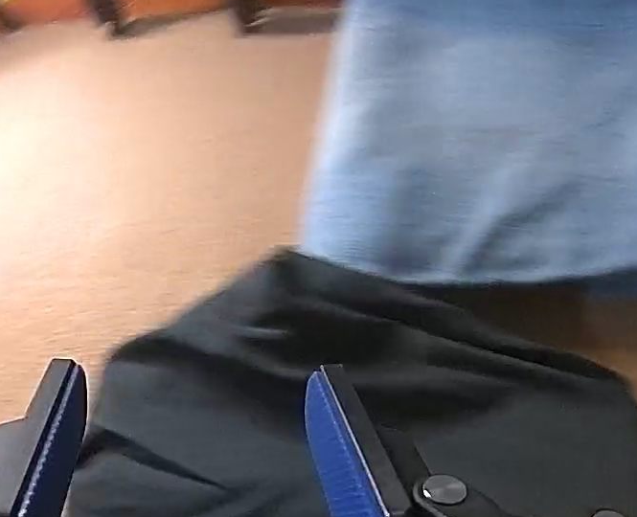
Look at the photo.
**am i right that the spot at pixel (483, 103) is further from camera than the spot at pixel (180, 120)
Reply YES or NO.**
NO

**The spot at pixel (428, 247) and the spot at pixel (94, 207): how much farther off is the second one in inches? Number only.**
2.5

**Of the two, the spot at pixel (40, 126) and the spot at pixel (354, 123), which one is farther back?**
spot at pixel (40, 126)

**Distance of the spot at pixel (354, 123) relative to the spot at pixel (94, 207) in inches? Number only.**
6.2

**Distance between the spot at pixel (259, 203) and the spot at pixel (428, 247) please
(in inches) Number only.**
4.1

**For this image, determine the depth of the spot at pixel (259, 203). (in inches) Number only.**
12.7

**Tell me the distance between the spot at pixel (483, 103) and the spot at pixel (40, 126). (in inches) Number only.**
11.3

